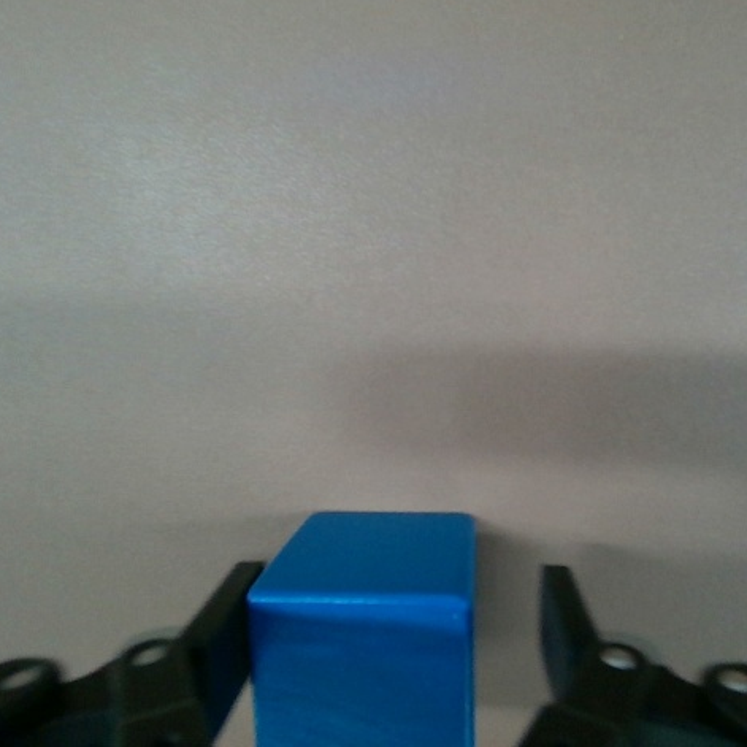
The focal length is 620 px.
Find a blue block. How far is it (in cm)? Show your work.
Pixel: (362, 605)
Endpoints: (251, 629), (471, 629)
Span in the image = 471 - 251 = 220 px
Actual span ≈ 4.7 cm
Depth = focal length * actual span / span in the image = 620 * 4.7 / 220 = 13.2 cm
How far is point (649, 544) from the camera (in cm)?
17.3
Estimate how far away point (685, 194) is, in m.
0.162
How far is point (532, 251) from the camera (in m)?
0.166
